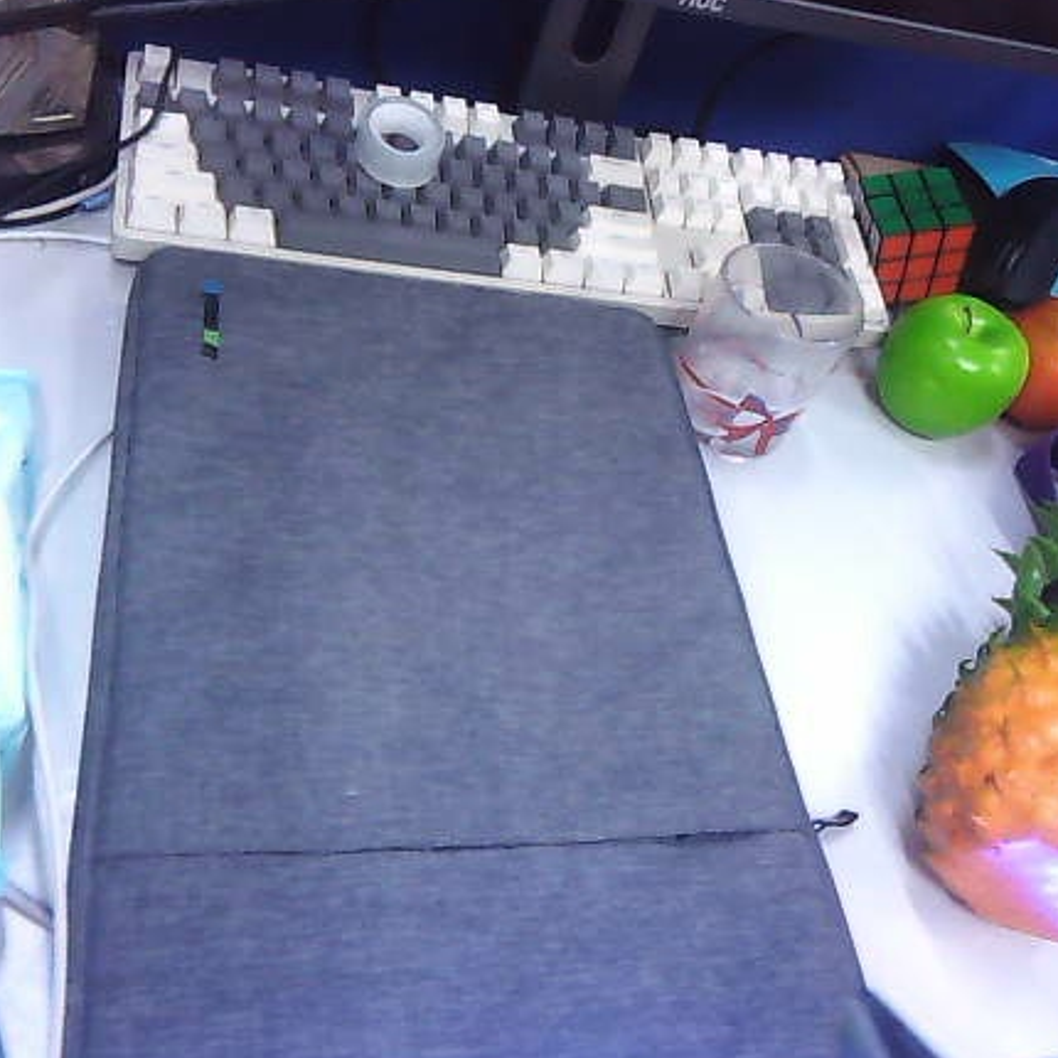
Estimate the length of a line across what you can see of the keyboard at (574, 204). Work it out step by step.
True size ≈ 42.8 cm
Opposite edges: (126, 150), (861, 240)
Size in pixels = √((861 − 126)² + (240 − 150)²) = 740 px
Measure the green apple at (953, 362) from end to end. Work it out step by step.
True size ≈ 8.1 cm
Opposite edges: (953, 294), (953, 434)
Size in pixels = 434 − 294 = 140 px
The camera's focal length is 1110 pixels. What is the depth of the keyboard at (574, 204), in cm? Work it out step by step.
Depth = focal length × true size ÷ size in pixels = 1110 × 42.8 ÷ 740 = 64.2 cm
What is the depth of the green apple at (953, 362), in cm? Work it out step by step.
Depth = focal length × true size ÷ size in pixels = 1110 × 8.1 ÷ 140 = 64.2 cm
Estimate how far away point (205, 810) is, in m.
0.38
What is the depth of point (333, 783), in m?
0.40
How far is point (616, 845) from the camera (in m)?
0.42
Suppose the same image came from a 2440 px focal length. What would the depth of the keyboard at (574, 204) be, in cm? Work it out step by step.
Depth = focal length × true size ÷ size in pixels = 2440 × 42.8 ÷ 740 = 141.1 cm
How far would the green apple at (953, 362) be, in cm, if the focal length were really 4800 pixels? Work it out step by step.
Depth = focal length × true size ÷ size in pixels = 4800 × 8.1 ÷ 140 = 277.7 cm
